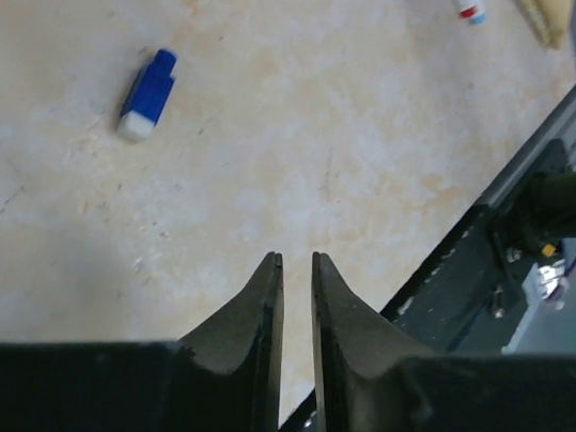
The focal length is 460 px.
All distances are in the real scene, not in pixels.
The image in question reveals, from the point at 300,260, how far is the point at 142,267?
0.294 ft

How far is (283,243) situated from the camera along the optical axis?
245 mm

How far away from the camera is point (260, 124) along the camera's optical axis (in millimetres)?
238

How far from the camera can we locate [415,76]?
0.332 metres

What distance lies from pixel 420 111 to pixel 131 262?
236 mm

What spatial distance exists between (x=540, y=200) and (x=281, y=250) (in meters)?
0.297

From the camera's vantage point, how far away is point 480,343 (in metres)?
0.365

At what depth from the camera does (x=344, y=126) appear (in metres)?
0.280

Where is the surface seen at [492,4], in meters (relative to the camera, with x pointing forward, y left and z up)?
(0.419, -0.191, 0.197)

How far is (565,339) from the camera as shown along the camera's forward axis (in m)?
0.487

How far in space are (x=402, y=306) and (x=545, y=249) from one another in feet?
0.743

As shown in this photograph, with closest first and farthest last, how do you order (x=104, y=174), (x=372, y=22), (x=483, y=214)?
(x=104, y=174), (x=372, y=22), (x=483, y=214)

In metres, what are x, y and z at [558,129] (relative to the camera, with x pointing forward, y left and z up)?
(0.510, -0.306, 0.097)

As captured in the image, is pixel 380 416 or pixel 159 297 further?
pixel 159 297

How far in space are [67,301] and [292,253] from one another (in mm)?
113

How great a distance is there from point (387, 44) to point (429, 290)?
17.4 centimetres

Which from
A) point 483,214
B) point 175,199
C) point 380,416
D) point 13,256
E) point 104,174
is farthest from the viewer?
point 483,214

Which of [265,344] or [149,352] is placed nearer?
[149,352]

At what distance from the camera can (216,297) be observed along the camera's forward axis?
0.715 ft

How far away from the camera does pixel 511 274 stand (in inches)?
15.70

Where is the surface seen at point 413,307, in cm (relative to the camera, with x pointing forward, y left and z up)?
(31.4, -8.5, -6.2)

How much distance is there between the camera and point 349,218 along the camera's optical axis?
0.280 metres

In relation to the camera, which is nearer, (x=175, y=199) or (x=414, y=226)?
(x=175, y=199)
